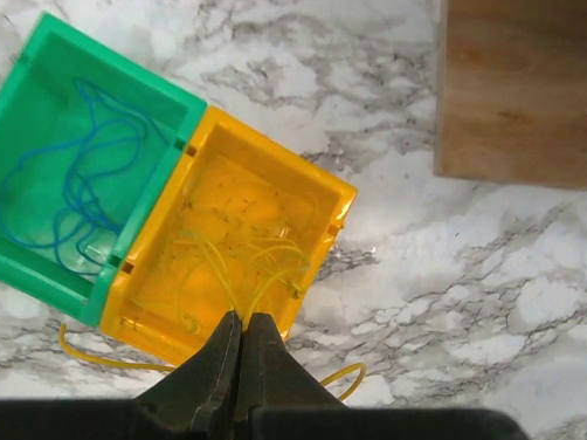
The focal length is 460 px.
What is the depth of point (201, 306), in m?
0.38
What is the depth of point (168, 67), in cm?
38.4
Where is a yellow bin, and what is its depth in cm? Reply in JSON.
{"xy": [241, 228], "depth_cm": 38.6}
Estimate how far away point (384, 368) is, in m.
0.41
